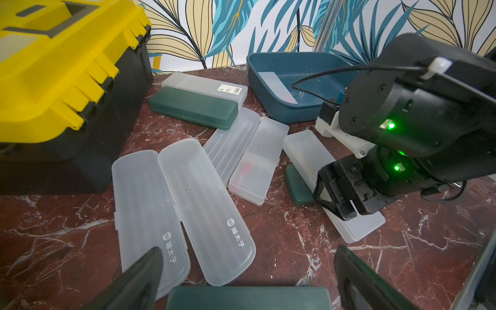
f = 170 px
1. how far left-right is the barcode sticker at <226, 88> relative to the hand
5.3 cm left
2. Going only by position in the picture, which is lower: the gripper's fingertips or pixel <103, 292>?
pixel <103, 292>
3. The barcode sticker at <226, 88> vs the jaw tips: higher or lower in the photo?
higher
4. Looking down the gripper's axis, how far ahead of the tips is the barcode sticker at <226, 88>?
39.8 cm
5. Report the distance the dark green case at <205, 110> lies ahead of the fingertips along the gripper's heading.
31.2 cm
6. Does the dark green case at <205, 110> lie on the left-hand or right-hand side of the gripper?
left
